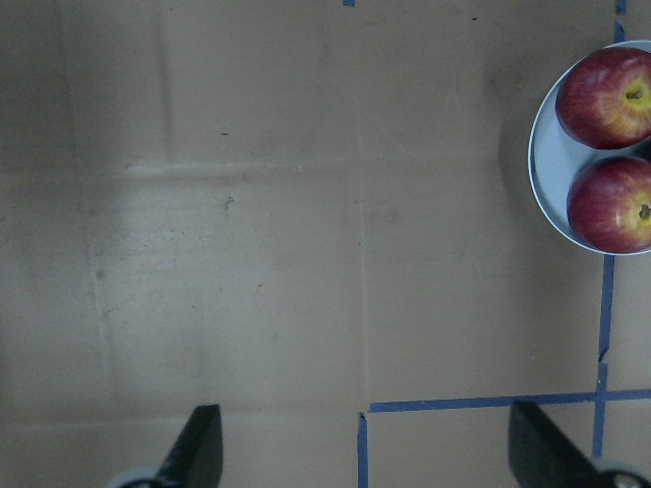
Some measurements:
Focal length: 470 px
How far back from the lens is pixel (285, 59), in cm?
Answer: 40.7cm
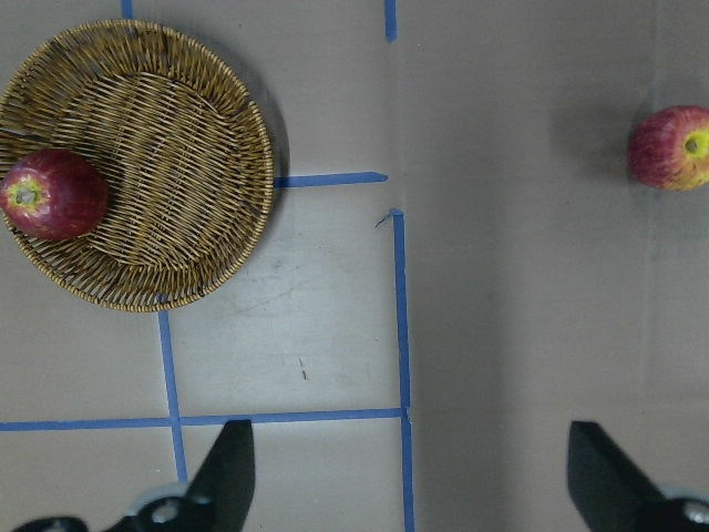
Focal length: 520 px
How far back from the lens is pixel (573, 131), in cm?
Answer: 47.4cm
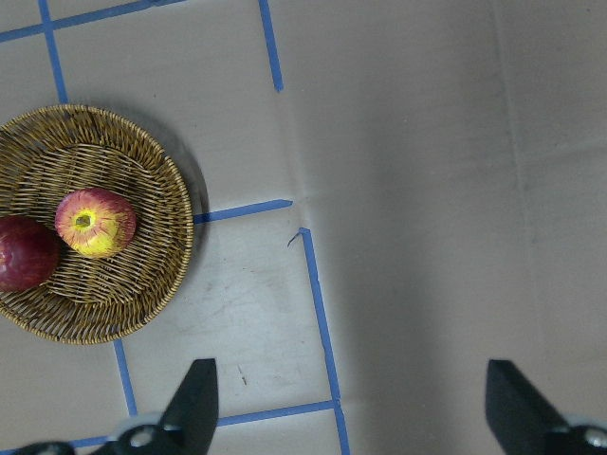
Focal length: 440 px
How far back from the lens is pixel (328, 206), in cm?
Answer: 48.5cm
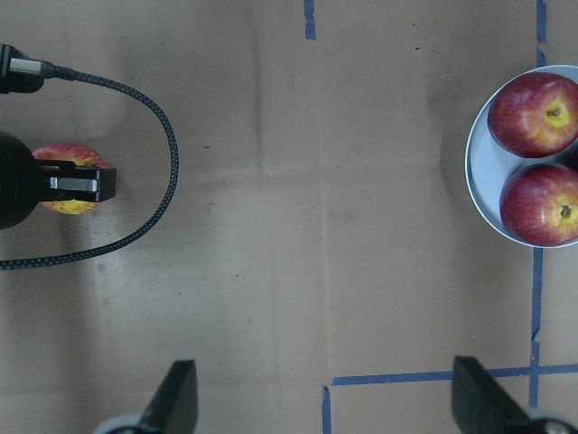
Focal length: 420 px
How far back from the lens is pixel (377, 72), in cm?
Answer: 42.4cm
